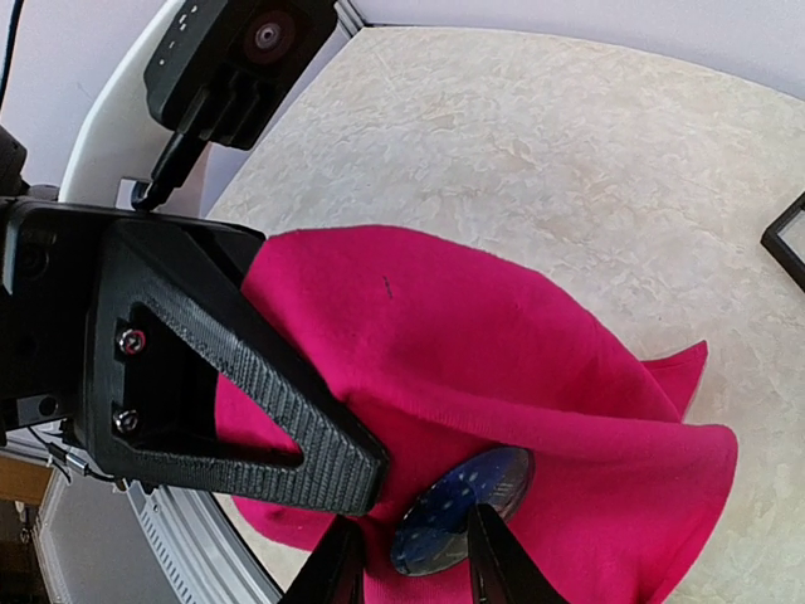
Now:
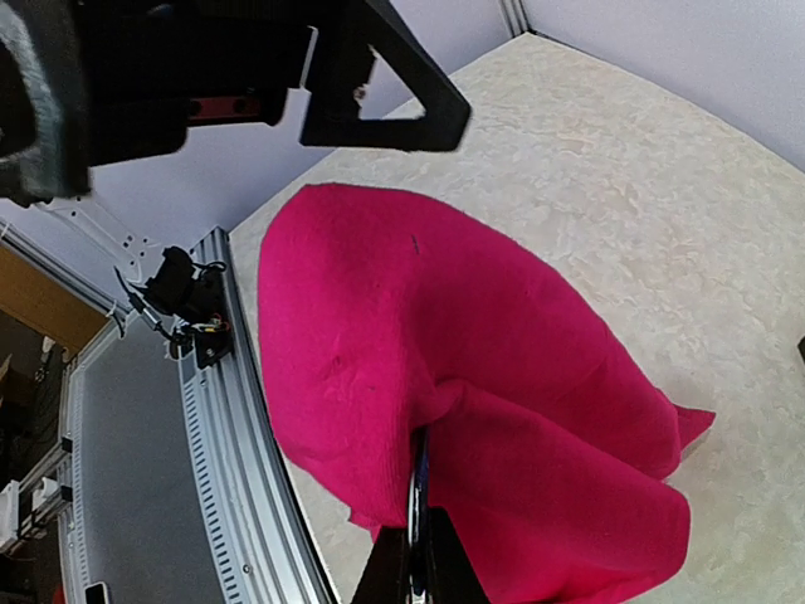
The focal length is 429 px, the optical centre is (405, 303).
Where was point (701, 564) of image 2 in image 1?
[748, 516]
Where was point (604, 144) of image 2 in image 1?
[475, 108]
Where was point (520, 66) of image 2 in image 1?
[365, 62]
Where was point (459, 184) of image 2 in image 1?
[337, 206]
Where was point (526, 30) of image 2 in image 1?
[362, 26]
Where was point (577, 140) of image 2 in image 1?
[446, 114]
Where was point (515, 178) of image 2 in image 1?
[392, 178]
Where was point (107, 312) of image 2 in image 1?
[46, 462]
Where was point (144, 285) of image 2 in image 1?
[58, 430]
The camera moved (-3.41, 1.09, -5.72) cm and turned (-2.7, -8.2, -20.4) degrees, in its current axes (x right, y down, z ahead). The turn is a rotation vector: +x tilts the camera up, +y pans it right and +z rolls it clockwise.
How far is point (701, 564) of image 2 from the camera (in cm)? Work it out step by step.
Same point in image 1: (748, 516)
Lens distortion: too large to triangulate
Depth by eye ≈ 24.1 cm
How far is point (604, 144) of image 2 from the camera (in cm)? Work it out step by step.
Same point in image 1: (475, 108)
Lens distortion: too large to triangulate
Depth by eye ≈ 49.1 cm
